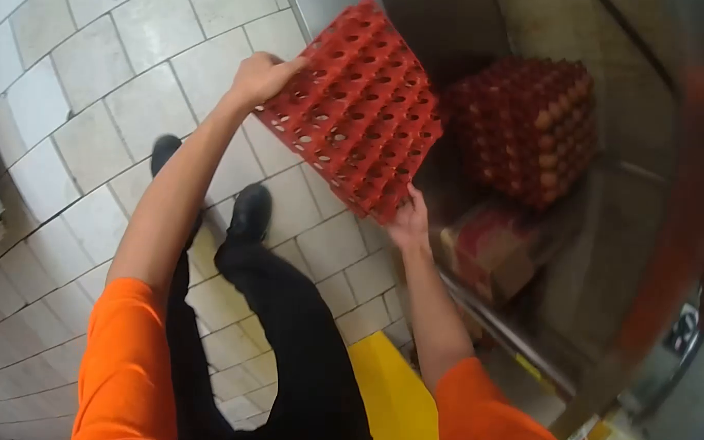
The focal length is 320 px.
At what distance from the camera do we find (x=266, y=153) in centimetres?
82.8

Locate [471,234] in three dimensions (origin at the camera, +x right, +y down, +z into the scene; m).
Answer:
(0.367, 0.049, 0.924)

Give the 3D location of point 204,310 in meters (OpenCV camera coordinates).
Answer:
(-0.481, 0.314, 0.951)

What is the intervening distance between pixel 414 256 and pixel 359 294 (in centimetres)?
69.9

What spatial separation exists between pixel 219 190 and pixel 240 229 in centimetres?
12.2

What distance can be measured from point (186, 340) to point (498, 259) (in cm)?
87.2

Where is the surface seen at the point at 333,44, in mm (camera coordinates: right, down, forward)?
(-24, -263, 426)

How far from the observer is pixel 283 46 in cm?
71.8

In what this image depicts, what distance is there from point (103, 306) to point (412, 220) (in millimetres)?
485

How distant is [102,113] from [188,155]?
61.7 centimetres

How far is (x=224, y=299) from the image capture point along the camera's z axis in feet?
3.173

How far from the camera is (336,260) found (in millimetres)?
1060

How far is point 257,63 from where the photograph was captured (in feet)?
1.161

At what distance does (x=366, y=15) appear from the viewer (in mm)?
441

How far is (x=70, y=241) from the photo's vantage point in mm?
656

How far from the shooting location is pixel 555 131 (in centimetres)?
55.1

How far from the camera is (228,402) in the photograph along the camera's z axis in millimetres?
1160
